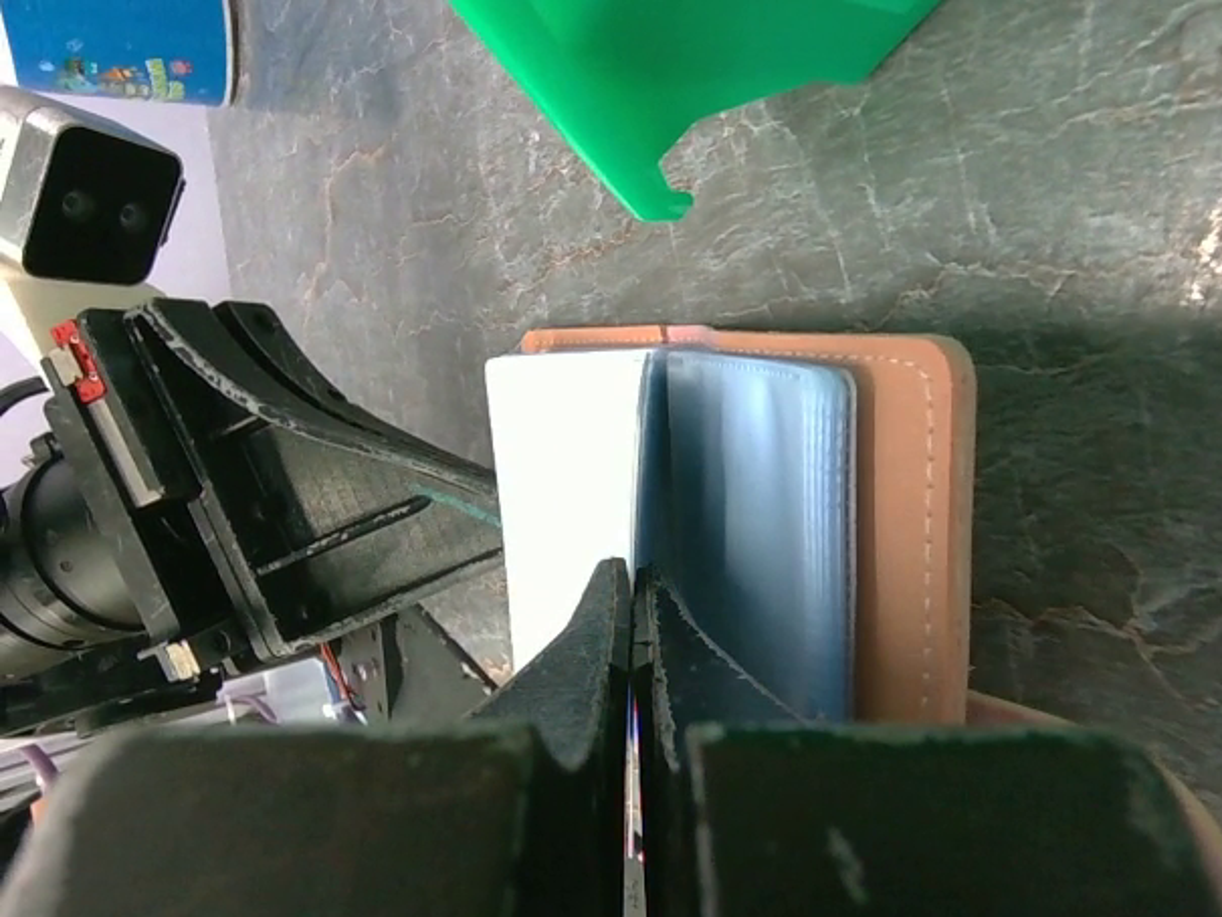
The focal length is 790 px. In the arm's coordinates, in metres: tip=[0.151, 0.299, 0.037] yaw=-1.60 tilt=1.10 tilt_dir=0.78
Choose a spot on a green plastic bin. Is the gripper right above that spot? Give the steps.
Green plastic bin: at (621, 71)
Spot straight below the gripper: (741, 554)
Offset right in the image: about 0.034 m (measured in the arm's xy plane; from this camera angle, the point appears left of the landing spot)
Offset up in the image: about 0.078 m
Image right, in the arm's axes = (cos(yaw), sin(yaw)) = (cos(-1.60), sin(-1.60)) = (-0.029, -1.000)
Image up, in the arm's axes = (-sin(yaw), cos(yaw)) = (1.000, -0.029)
Move = offset right * image right + offset up * image up = 0.034 * (-0.029, -1.000) + 0.078 * (1.000, -0.029) = (0.077, -0.036) m
Target = tip + move = (0.151, 0.299) + (0.077, -0.036) = (0.228, 0.263) m
Length of the move = sqrt(0.077^2 + (-0.036)^2) = 0.085 m
Lined up (within 0.02 m)? 0.085 >= 0.02, so no
